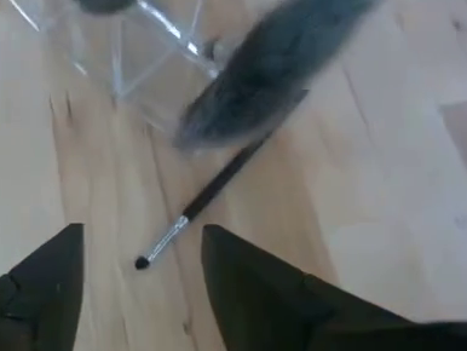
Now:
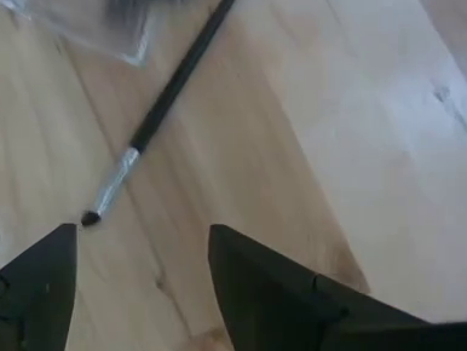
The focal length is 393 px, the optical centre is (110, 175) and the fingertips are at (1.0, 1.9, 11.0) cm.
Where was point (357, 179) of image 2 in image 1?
[372, 280]
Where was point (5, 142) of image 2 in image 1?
[89, 193]
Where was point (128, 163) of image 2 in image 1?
[179, 226]
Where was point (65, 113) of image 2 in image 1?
[139, 180]
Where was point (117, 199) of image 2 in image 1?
[165, 251]
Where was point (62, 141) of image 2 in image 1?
[132, 200]
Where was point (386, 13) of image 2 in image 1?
[419, 146]
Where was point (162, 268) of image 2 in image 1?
[191, 314]
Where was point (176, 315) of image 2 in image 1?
out of view
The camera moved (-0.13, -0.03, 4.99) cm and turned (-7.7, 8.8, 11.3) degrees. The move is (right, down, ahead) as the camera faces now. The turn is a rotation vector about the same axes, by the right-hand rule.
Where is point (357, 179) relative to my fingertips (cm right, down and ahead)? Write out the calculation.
In image 1: (372, 280)
Lens distortion: small
With the camera's turn undone = (372, 280) rotated by (7.7, -8.8, -11.3) degrees = (298, 177)
Parallax in x = 298 - 357 = -59 px
Pixels from centre = 298 - 110 = 188 px
Depth = (focal length * move right - pixels from centre * move ahead) / parallax = (393 * (-0.13) - 188 * 4.99) / (-59) = (-51.09 - 938.12) / (-59) = -989.21 / (-59) = 16.8 cm
Right of the camera = (x - centre x) * depth / focal length = (357 - 110) * 16.8 / 393 = 10.6 cm
Down from the camera = (y - centre y) * depth / focal length = (179 - 175) * 16.8 / 393 = 0.2 cm
From the fingertips = (right, down, depth) - fingertips = (10.6, 0.2, 16.8) - (1.0, 1.9, 11.0) = (9.6, -1.7, 5.8) cm
Between the fingers? no
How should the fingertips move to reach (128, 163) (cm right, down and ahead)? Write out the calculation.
In image 1: (179, 226)
Lens distortion: small
With the camera's turn undone = (179, 226) rotated by (7.7, -8.8, -11.3) degrees = (121, 164)
Parallax in x = 121 - 128 = -7 px, too small to triangulate
Depth: about 16.1 cm
Right of the camera = (x - centre x) * depth / focal length = (128 - 110) * 16.1 / 393 = 0.7 cm
Down from the camera = (y - centre y) * depth / focal length = (163 - 175) * 16.1 / 393 = -0.5 cm
From the fingertips = (right, down, depth) - fingertips = (0.7, -0.5, 16.1) - (1.0, 1.9, 11.0) = (-0.3, -2.4, 5.1) cm
Between the fingers? no
